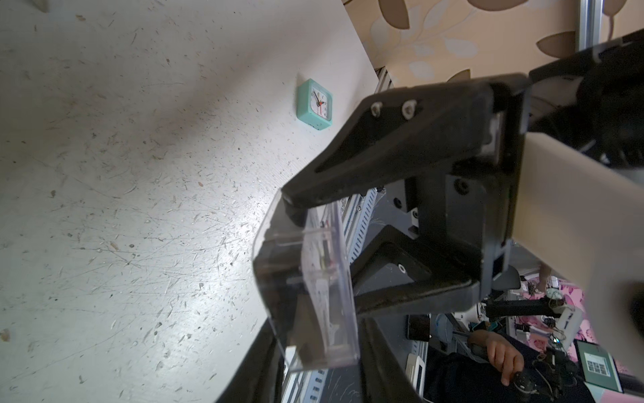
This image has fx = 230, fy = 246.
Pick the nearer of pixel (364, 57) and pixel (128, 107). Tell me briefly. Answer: Should be pixel (128, 107).
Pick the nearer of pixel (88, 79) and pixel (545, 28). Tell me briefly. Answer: Should be pixel (88, 79).
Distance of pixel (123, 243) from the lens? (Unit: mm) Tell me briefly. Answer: 204 mm from the camera.
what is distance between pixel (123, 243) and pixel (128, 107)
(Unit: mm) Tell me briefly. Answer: Around 121 mm, point to point.
